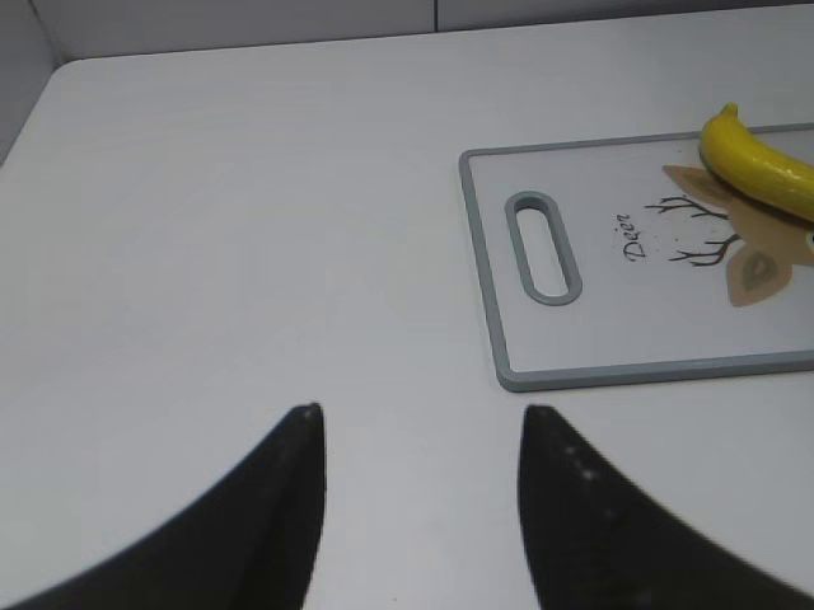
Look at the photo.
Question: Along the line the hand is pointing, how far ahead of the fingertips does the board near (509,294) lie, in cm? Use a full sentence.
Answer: The remaining forward travel before the fingers are even with the board near (509,294) is 29.3 cm.

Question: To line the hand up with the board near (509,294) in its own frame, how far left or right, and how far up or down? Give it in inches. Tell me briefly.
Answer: Shift 2.5 in right and 3.2 in down.

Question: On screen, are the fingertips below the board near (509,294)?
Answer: Yes.

